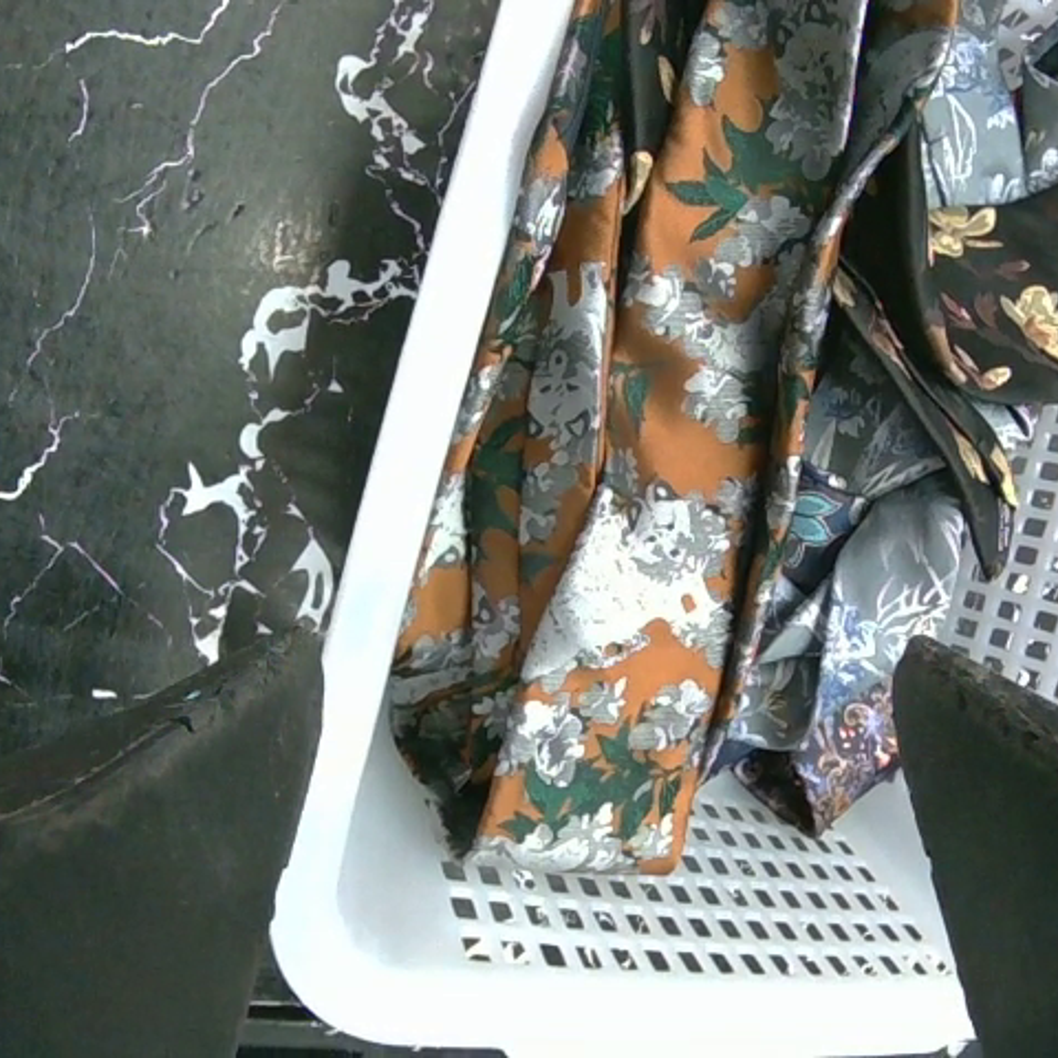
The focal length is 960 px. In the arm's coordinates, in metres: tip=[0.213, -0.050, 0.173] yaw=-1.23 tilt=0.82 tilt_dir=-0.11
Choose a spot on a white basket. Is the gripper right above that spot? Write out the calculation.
White basket: at (770, 953)
Where the gripper would land: (429, 546)
Error right in the image: about 0.085 m
Error up in the image: about -0.117 m
Image right, in the arm's axes = (cos(yaw), sin(yaw)) = (cos(-1.23), sin(-1.23)) = (0.334, -0.942)
Image up, in the arm's axes = (-sin(yaw), cos(yaw)) = (0.942, 0.334)
Move = error right * image right + error up * image up = 0.085 * (0.334, -0.942) + (-0.117) * (0.942, 0.334) = (-0.082, -0.119) m
Target = tip + move = (0.213, -0.050) + (-0.082, -0.119) = (0.131, -0.169) m
Distance to move = sqrt((-0.082)^2 + (-0.119)^2) = 0.145 m
Lined up (within 0.02 m)? 0.145 >= 0.02, so no
